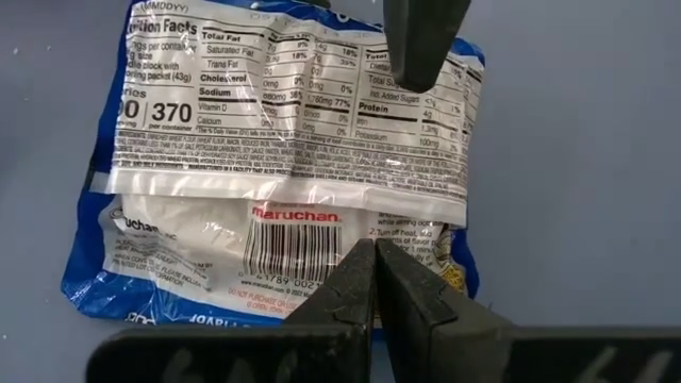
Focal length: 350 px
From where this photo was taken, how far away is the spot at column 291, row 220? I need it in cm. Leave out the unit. 9.5
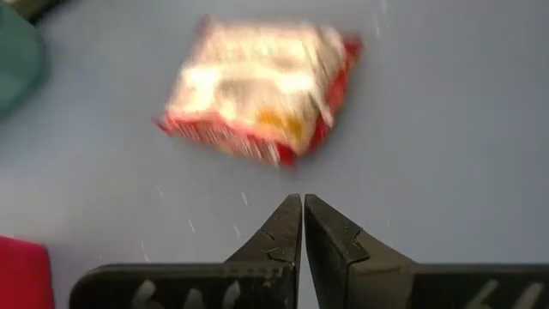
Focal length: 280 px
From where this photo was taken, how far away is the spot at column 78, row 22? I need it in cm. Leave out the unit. 35.8
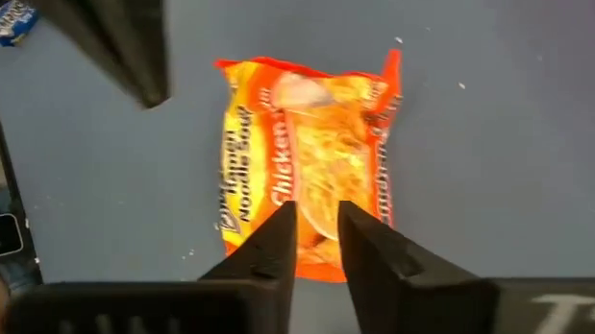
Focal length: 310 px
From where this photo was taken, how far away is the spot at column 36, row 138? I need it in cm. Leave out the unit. 33.4
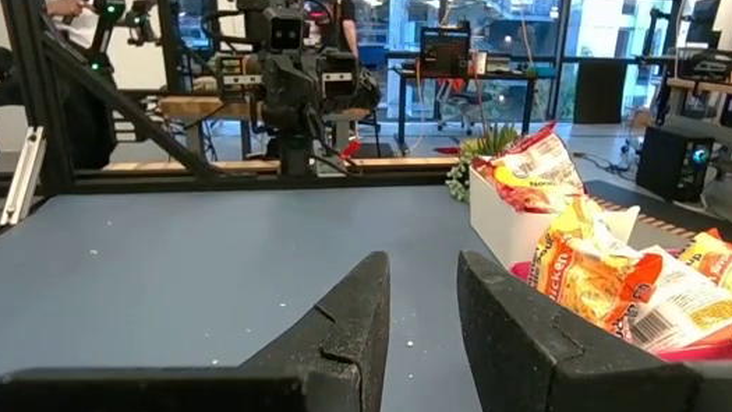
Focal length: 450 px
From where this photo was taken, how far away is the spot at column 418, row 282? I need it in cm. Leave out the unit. 43.8
